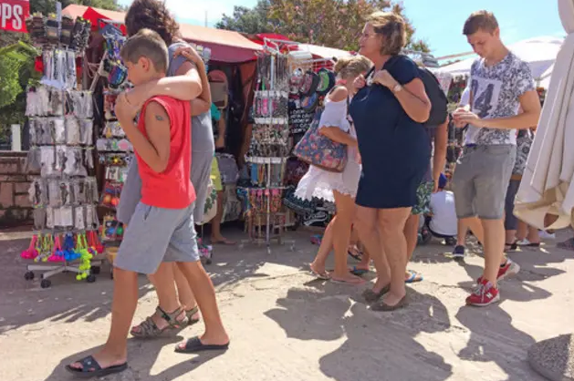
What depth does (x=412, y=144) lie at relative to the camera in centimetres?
316

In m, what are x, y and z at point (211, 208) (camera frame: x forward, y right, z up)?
(4.95, -0.78, -0.18)

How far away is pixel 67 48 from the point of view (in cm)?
415

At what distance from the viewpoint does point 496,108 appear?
3.40 meters

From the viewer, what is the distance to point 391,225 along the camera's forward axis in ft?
10.6

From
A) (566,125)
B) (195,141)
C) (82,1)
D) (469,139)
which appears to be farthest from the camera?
(82,1)

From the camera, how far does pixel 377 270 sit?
362 centimetres

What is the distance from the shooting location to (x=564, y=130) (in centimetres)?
230

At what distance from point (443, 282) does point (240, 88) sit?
404 cm

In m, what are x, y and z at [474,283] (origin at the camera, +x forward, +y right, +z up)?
(4.10, 1.60, -0.80)

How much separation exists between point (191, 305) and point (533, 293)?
2.74m

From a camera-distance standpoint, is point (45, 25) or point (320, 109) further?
point (320, 109)

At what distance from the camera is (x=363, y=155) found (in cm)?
331

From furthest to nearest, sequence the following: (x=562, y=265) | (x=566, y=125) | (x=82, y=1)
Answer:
(x=82, y=1) > (x=562, y=265) > (x=566, y=125)

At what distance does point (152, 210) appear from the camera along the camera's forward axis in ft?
7.79

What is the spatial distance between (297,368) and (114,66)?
3.41 meters

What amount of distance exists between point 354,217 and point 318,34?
1419 centimetres

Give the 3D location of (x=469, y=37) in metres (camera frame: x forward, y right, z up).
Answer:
(3.43, 1.30, 1.09)

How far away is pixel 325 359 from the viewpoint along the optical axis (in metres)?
2.62

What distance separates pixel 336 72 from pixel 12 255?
12.7 feet

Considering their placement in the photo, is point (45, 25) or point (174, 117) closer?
point (174, 117)

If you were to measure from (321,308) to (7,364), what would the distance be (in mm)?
1947
